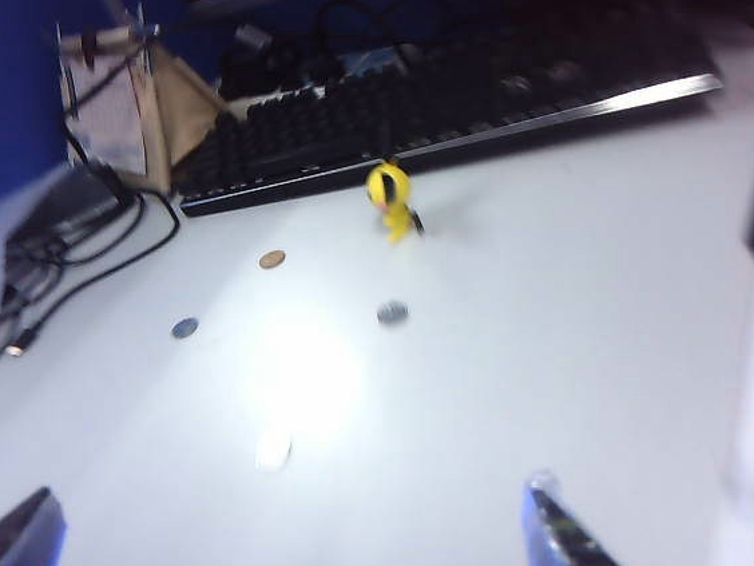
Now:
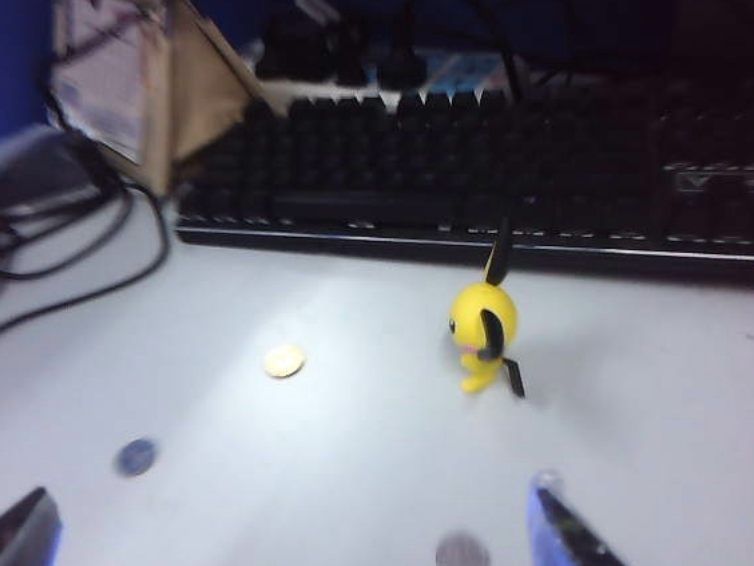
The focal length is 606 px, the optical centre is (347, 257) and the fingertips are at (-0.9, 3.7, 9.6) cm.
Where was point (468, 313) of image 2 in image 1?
[375, 181]
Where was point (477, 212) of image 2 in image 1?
[384, 136]
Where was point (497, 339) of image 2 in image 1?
[390, 186]
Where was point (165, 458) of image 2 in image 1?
[204, 323]
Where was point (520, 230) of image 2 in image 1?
[414, 143]
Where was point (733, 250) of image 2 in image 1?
[545, 118]
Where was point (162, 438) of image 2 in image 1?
[199, 314]
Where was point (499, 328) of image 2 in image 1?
[392, 181]
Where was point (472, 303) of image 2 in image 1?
[377, 174]
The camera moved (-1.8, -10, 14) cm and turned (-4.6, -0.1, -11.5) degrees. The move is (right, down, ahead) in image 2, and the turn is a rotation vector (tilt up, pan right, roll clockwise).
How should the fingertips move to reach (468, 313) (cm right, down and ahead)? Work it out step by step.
In image 1: (375, 181)
Lens distortion: small
Corrected for the turn = (375, 181) rotated by (4.6, 0.1, 11.5) degrees = (396, 139)
Shift in y = 139 − 313 = -174 px
Pixels from centre = 139 − 257 = -118 px
Depth = (focal length × move down − pixels from centre × move ahead) / shift = (606 × (-10) − (-118) × 14) / (-174) = (-6060 − (-1652)) / (-174) = -4408 / (-174) = 25.3 cm
Right of the camera = (x − centre x) × depth / focal length = (468 − 347) × 25.3 / 606 = 5.1 cm
Down from the camera = (y − centre y) × depth / focal length = (313 − 257) × 25.3 / 606 = 2.3 cm
From the fingertips = (right, down, depth) − fingertips = (5.1, 2.3, 25.3) − (-0.9, 3.7, 9.6) = (6.0, -1.4, 15.7) cm
Between the fingers? no
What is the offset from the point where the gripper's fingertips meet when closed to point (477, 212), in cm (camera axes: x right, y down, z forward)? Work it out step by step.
In image 1: (384, 136)
Lens distortion: small
Corrected for the turn = (384, 136) rotated by (4.6, 0.1, 11.5) degrees = (415, 95)
Shift in y = 95 − 212 = -117 px
Pixels from centre = 95 − 257 = -162 px
Depth = (focal length × move down − pixels from centre × move ahead) / shift = (606 × (-10) − (-162) × 14) / (-117) = (-6060 − (-2268)) / (-117) = -3792 / (-117) = 32.4 cm
Right of the camera = (x − centre x) × depth / focal length = (477 − 347) × 32.4 / 606 = 7.0 cm
Down from the camera = (y − centre y) × depth / focal length = (212 − 257) × 32.4 / 606 = -2.4 cm
From the fingertips = (right, down, depth) − fingertips = (7.0, -2.4, 32.4) − (-0.9, 3.7, 9.6) = (7.9, -6.1, 22.8) cm
Between the fingers? no
